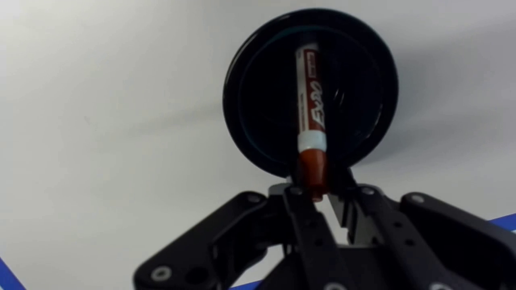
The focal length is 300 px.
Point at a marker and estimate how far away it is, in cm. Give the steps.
Position in the image: (311, 137)
Endpoints: (298, 123), (324, 121)
Span in pixels = sqrt((324 - 298)^2 + (123 - 121)^2) = 26 px
Actual span ≈ 1.5 cm
Depth = focal length * actual span / span in pixels = 300 * 1.5 / 26 = 17.3 cm
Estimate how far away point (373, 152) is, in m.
0.288
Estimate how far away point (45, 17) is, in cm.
23.5
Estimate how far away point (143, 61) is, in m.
0.249
